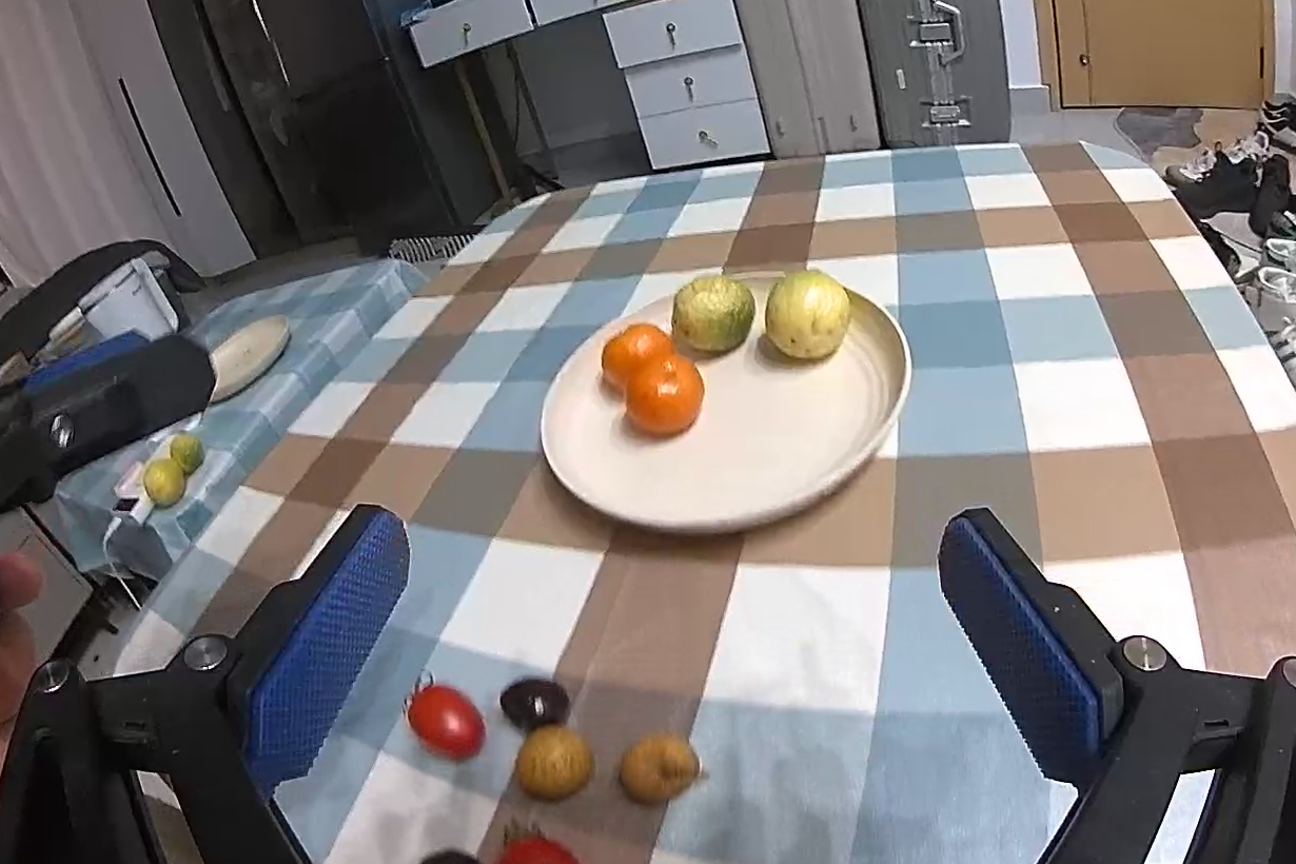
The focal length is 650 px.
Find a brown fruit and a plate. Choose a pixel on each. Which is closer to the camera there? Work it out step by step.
Brown fruit: at (552, 767), depth ≈ 19.6 cm
Plate: at (781, 434), depth ≈ 34.0 cm
Compare the depths: 19.6 < 34.0
Closer to the camera: brown fruit
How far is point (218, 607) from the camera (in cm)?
32.4
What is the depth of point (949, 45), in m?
1.672
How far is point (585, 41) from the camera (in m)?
2.290
